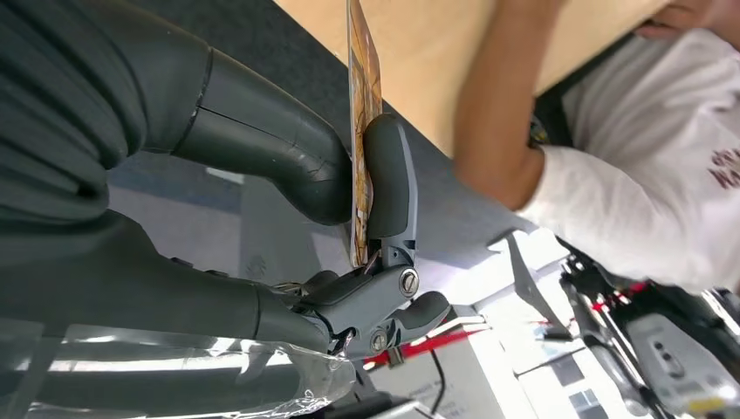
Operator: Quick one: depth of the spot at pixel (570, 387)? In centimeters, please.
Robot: 451.0 centimeters from the camera.
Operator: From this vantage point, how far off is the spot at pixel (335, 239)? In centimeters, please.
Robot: Depth: 225.0 centimeters.
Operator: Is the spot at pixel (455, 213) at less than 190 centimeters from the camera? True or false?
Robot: false
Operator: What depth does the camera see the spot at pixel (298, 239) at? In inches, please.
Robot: 51.0 inches, roughly.
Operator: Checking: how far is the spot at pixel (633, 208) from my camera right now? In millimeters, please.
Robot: Roughly 530 millimeters.
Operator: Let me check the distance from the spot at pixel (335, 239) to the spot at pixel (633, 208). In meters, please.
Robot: I get 1.821 meters.
